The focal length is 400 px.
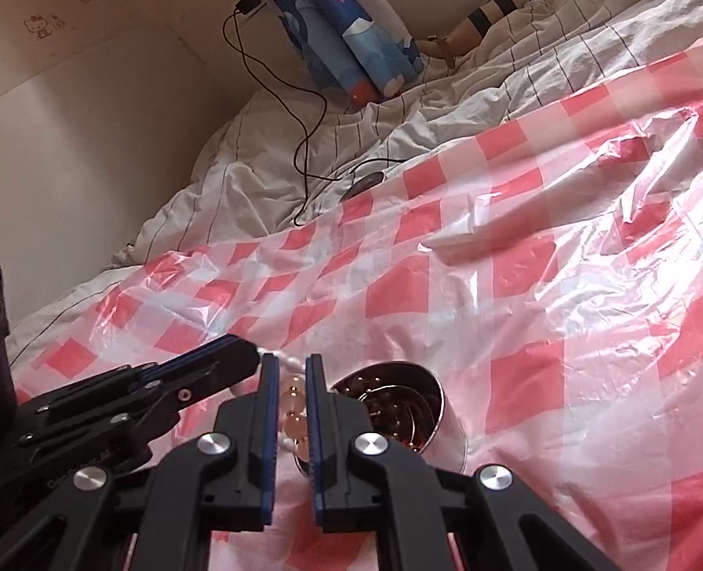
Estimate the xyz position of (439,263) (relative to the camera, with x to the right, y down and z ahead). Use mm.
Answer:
(78, -19, 345)

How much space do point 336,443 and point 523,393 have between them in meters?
0.173

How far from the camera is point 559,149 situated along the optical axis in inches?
14.03

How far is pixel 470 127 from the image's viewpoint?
56.1 cm

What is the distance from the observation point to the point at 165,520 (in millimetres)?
55

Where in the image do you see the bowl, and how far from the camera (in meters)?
[446, 419], 0.207 meters

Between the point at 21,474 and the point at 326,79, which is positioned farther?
the point at 326,79

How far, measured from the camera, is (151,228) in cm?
67.9

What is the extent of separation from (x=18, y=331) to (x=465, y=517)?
2.146 feet

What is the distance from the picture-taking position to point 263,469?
0.076 m

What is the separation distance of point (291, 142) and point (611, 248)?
681mm

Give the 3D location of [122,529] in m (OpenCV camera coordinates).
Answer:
(-0.044, 0.050, 0.059)

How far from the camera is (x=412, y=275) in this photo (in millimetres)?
346

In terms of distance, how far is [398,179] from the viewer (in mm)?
514

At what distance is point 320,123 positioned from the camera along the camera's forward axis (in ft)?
2.602

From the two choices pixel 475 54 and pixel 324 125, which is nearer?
pixel 475 54

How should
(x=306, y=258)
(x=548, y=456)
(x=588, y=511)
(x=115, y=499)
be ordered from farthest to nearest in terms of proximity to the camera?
(x=306, y=258) > (x=548, y=456) > (x=588, y=511) > (x=115, y=499)

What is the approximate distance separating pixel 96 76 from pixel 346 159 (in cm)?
73.1
